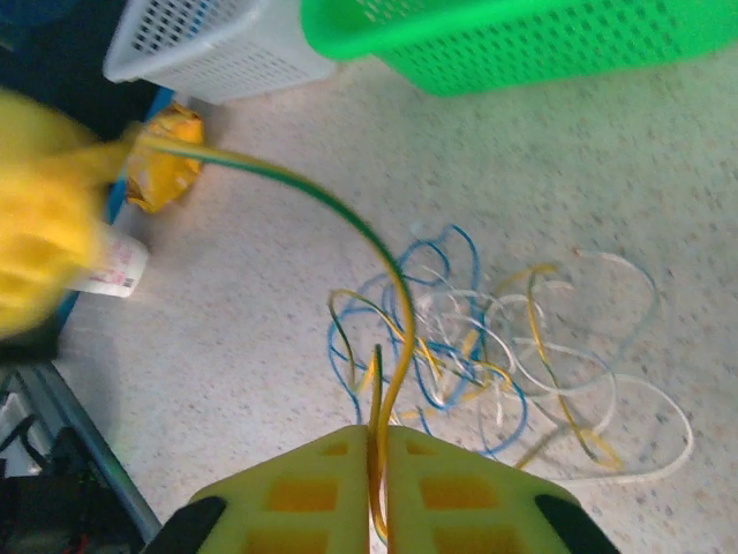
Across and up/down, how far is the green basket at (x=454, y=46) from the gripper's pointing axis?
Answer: Right by 4 centimeters, up by 8 centimeters
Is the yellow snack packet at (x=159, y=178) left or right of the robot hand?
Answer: Left
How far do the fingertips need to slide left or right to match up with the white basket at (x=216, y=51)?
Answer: Left by 12 centimeters
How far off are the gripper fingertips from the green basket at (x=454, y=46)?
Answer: 22 centimeters
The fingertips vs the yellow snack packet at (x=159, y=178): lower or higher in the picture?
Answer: Lower
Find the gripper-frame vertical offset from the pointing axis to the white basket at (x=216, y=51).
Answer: Up by 8 centimeters
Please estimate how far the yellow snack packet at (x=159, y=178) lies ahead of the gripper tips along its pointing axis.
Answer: 39 centimeters
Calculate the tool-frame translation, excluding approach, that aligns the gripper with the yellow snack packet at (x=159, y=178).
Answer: Left by 22 centimeters, down by 4 centimeters
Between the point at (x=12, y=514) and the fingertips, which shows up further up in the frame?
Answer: The fingertips
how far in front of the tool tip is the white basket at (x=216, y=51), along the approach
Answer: 33 centimeters
